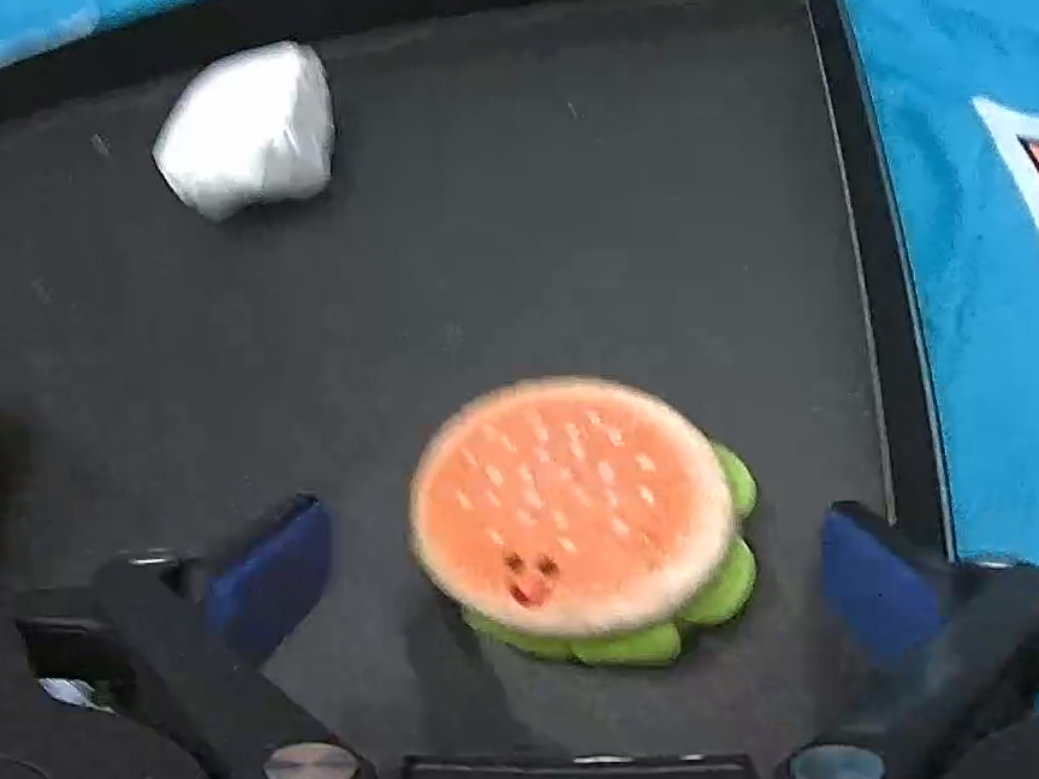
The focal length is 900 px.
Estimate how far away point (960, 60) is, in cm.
21.5
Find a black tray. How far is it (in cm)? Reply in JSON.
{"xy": [866, 174], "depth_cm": 17.6}
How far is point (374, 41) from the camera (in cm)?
26.3
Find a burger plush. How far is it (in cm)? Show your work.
Location: (577, 523)
Edges: (409, 521), (743, 521)
Size in the image = 743 - 409 = 334 px
Real size ~ 5.8 cm
Distance = focal length * real size / size in the image = 900 * 5.8 / 334 = 15.6 cm
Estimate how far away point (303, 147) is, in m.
0.22
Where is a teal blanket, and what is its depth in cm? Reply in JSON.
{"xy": [974, 54], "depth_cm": 21.5}
